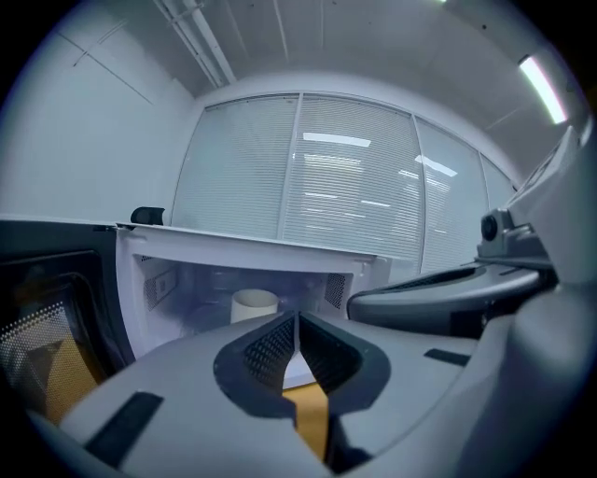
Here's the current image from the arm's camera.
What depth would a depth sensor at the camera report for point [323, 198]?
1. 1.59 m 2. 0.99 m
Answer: 2.
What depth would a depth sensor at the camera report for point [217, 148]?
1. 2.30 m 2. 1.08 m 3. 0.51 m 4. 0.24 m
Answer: 2.
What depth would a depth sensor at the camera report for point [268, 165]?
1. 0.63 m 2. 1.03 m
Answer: 2.
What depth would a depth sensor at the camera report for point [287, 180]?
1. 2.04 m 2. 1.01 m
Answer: 2.
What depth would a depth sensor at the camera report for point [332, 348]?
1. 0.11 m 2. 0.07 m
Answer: 2.
